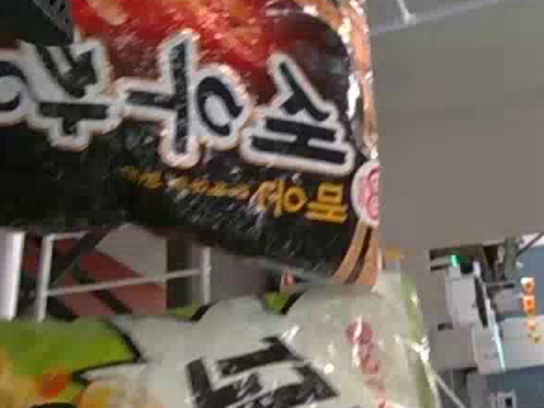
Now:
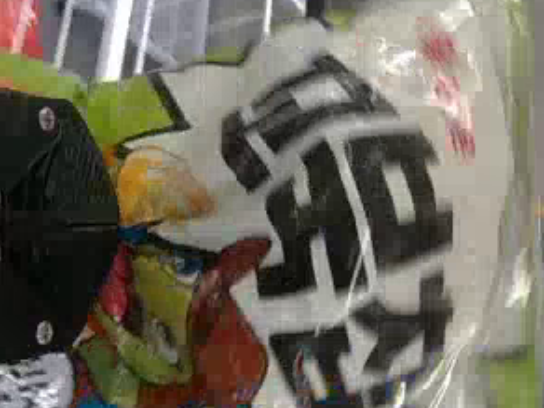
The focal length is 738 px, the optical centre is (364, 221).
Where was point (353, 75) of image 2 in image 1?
moved
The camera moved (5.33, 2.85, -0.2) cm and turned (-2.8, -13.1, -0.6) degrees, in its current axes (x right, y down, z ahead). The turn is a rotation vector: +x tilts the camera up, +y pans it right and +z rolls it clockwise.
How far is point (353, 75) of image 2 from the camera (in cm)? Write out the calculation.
In image 1: it moved, so can't triangulate
Estimated depth ≈ 20.1 cm
